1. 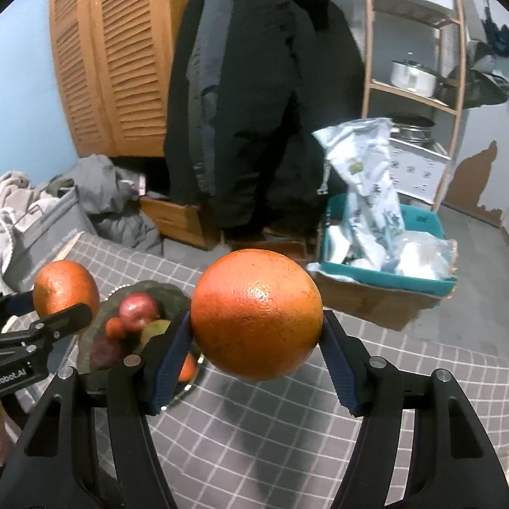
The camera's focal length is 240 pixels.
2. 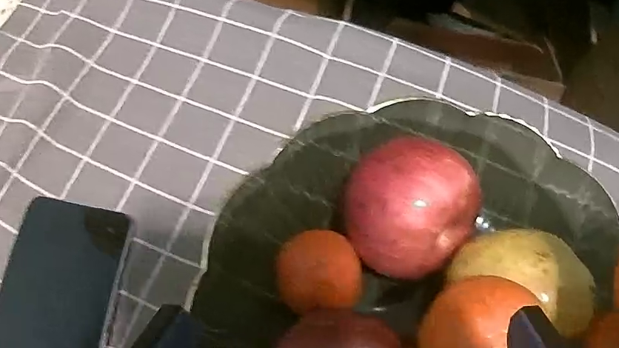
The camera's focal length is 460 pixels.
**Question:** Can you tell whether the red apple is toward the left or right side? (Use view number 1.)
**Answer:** left

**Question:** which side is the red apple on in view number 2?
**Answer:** right

